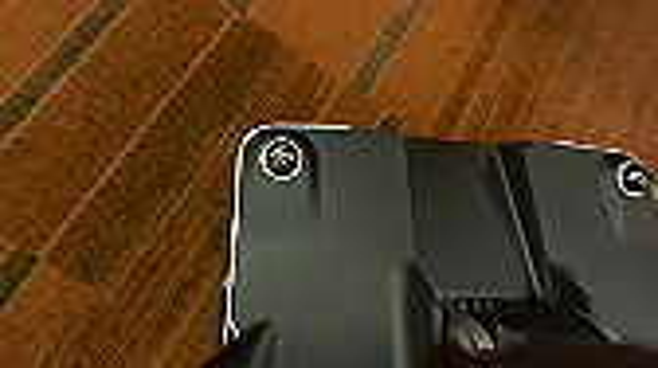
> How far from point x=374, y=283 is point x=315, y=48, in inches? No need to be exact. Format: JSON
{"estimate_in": 23}
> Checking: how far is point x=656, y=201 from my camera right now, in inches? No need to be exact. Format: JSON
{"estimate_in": 22}
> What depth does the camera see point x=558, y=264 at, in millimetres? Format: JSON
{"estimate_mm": 478}
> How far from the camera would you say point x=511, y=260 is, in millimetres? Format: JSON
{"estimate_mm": 491}
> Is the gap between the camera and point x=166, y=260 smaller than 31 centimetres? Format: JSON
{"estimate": false}
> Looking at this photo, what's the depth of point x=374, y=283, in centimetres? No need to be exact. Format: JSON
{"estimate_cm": 42}
